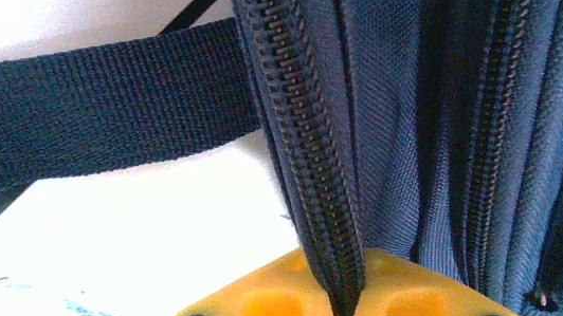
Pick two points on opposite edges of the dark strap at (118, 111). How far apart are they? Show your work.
Real size ≈ 2.6 cm
Endpoints: (106, 45), (129, 165)
Size in pixels = √((129 - 106)² + (165 - 45)²) = 122 px
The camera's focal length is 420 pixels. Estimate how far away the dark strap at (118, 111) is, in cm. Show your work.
Depth = focal length · real size / size in pixels = 420 · 2.6 / 122 = 9.0 cm
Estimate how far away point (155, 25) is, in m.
0.090
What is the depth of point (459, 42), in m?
0.096
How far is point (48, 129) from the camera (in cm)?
8.2
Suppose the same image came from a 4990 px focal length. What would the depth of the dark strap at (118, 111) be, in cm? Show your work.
Depth = focal length · real size / size in pixels = 4990 · 2.6 / 122 = 106.3 cm
